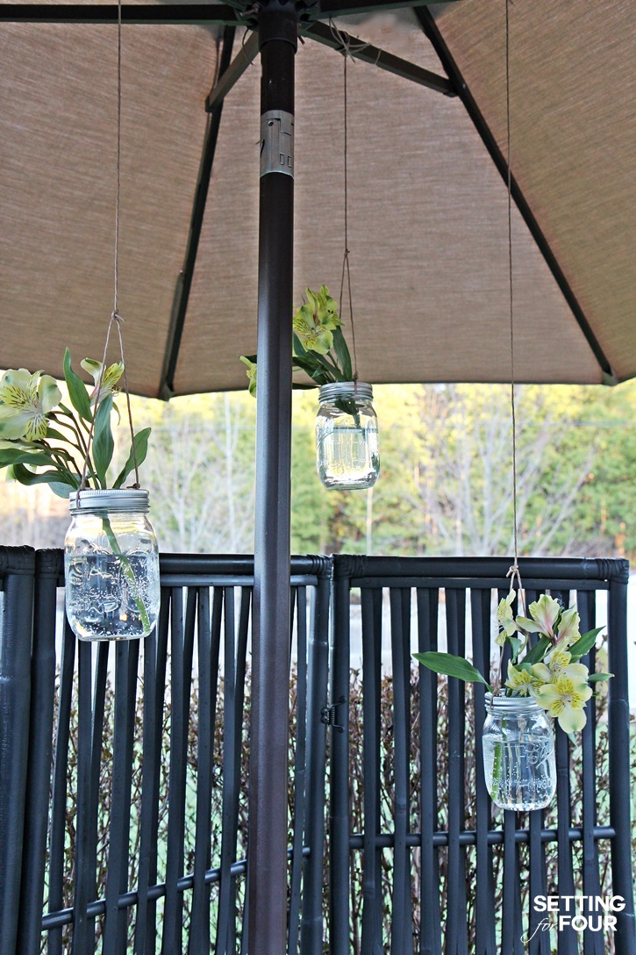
Q: Is the glass mason jar at [111, 566] small enough across to fit a 10 centimeters opening?
A: Yes
Q: Is the flower bouquet in jar at [529, 697] small enough across to fit a 51 centimeters opening?
A: Yes
Q: Is the umbrella rib at [196, 225] small enough across to fit a 3 centimeters opening?
A: Yes
Q: How far does the camera sit from the glass mason jar at [111, 566]? Report lengths in centimeters.
A: Approximately 118.9 centimeters
